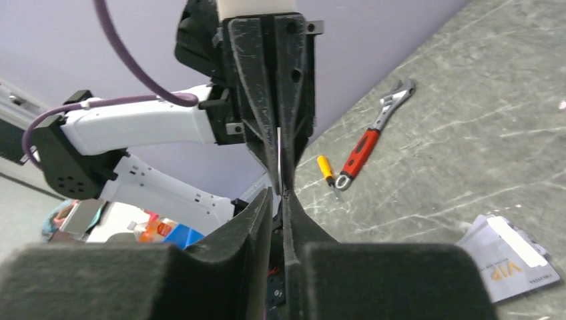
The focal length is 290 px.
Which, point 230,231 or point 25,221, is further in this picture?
point 25,221

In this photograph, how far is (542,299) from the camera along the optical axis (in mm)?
265

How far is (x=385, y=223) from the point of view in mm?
439

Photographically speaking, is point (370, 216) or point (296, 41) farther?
point (370, 216)

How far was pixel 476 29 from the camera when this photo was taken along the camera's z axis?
51.2 centimetres

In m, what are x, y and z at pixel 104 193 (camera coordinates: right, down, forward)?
(-0.262, 0.050, 0.410)

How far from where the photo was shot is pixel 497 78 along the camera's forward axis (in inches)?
16.73

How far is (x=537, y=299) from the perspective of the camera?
0.875ft

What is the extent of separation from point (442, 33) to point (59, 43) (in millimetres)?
784

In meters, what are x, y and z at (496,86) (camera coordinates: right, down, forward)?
(0.304, -0.106, 0.418)

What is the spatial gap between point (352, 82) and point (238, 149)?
1.113ft

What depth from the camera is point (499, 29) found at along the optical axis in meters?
0.470

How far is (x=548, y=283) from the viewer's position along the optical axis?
0.853 ft

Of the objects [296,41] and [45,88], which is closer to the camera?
[296,41]

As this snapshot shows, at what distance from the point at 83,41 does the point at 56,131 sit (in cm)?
36.8

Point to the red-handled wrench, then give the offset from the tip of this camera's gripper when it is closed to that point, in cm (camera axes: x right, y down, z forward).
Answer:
(374, 131), offset (17.0, -7.2, 40.5)

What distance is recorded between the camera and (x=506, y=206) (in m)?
0.326

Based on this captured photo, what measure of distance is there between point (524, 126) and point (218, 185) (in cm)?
71.5
